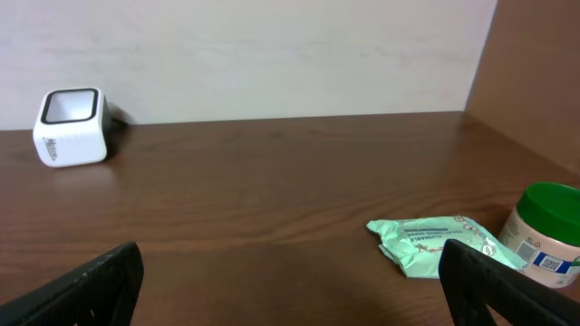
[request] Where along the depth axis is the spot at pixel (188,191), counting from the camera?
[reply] 0.407 m
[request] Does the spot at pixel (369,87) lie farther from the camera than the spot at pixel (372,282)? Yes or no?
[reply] yes
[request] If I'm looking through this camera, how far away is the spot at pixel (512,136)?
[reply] 0.566 m
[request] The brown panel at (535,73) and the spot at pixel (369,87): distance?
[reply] 0.286 m
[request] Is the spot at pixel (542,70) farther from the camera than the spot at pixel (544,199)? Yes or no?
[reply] yes
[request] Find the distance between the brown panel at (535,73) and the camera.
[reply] 0.513 m
